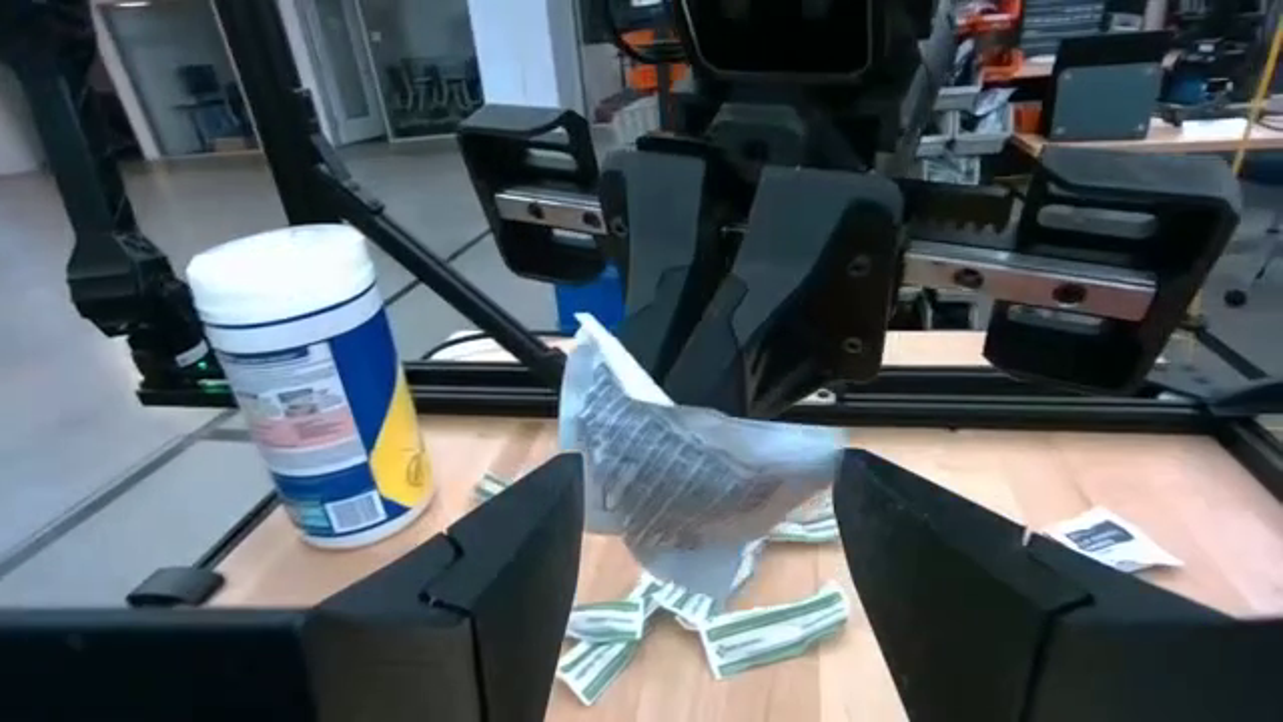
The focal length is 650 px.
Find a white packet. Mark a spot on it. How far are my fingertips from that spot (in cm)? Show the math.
Where the fingertips would meet: pixel (706, 476), depth ≈ 10.9 cm
White packet: pixel (702, 474), depth ≈ 11.3 cm
Ahead = object depth − fingertip depth = 11.3 − 10.9 = 0.4 cm
Right of the fingertips ≈ 0.0 cm
Down from the fingertips ≈ 0.0 cm
Straight-line distance = √(ahead² + right² + down²) = √(0.4² + 0.0² + 0.0²) = 0.4 cm
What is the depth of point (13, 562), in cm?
173.2
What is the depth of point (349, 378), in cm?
41.8
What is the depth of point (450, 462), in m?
0.552
